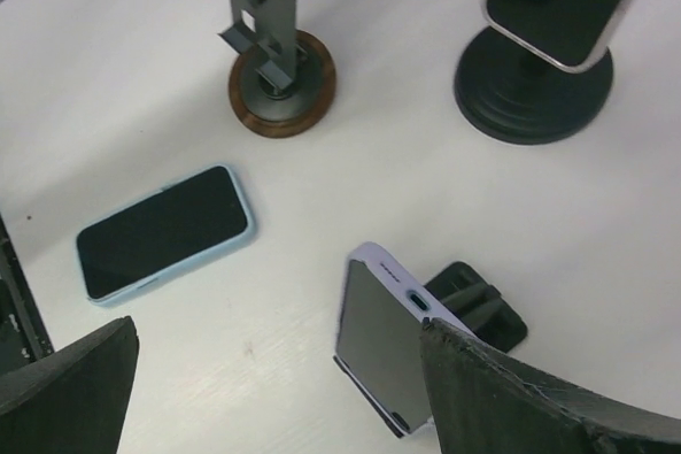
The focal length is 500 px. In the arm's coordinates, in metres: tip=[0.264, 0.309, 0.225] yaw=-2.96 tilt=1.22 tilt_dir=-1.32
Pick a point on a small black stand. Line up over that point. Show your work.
Small black stand: at (469, 295)
Going straight down, the gripper lands at: (342, 391)
Gap right in the image ~ 0.085 m
Gap up in the image ~ 0.053 m
Image right, in the arm's axes = (cos(yaw), sin(yaw)) = (cos(-2.96), sin(-2.96)) = (-0.984, -0.181)
Image up, in the arm's axes = (-sin(yaw), cos(yaw)) = (0.181, -0.984)
Move = gap right * image right + gap up * image up = 0.085 * (-0.984, -0.181) + 0.053 * (0.181, -0.984) = (-0.074, -0.068) m
New position = tip + move = (0.264, 0.309) + (-0.074, -0.068) = (0.190, 0.241) m
Distance to move = sqrt((-0.074)**2 + (-0.068)**2) = 0.100 m
Lined up before the move (within 0.02 m)? 0.100 >= 0.02, so no
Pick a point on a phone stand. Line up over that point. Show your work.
Phone stand: at (529, 104)
Going straight down, the gripper lands at: (342, 391)
Gap right in the image ~ 0.149 m
Gap up in the image ~ 0.202 m
Image right, in the arm's axes = (cos(yaw), sin(yaw)) = (cos(-2.96), sin(-2.96)) = (-0.984, -0.181)
Image up, in the arm's axes = (-sin(yaw), cos(yaw)) = (0.181, -0.984)
Move = gap right * image right + gap up * image up = 0.149 * (-0.984, -0.181) + 0.202 * (0.181, -0.984) = (-0.110, -0.226) m
New position = tip + move = (0.264, 0.309) + (-0.110, -0.226) = (0.154, 0.083) m
Distance to move = sqrt((-0.110)**2 + (-0.226)**2) = 0.251 m
Lined up before the move (within 0.02 m)? 0.251 >= 0.02, so no
